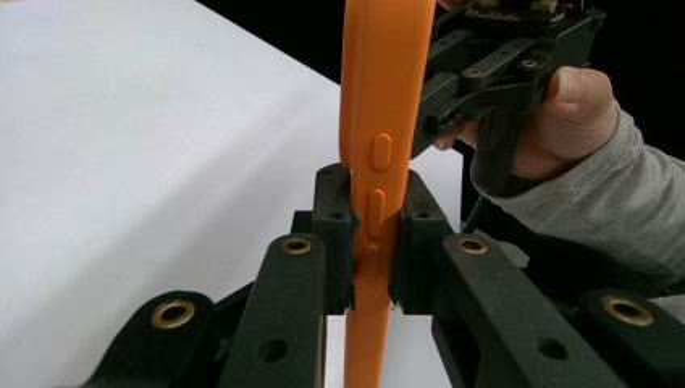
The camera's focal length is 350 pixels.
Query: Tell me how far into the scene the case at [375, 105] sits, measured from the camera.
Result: About 74 mm.
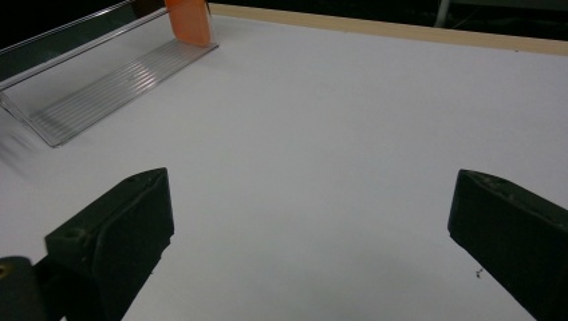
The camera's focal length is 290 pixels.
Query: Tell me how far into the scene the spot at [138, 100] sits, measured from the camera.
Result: About 344 mm.
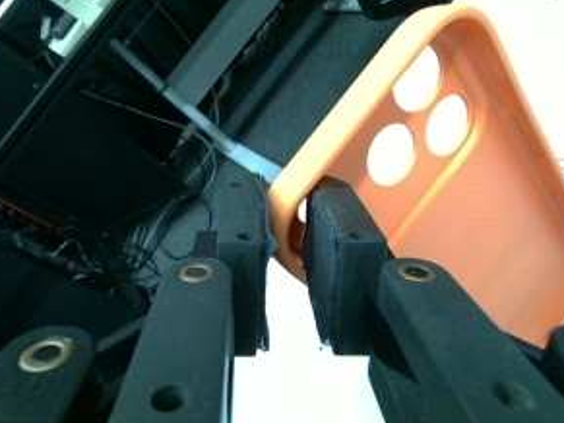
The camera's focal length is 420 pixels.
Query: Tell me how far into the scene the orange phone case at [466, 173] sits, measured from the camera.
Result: About 117 mm.
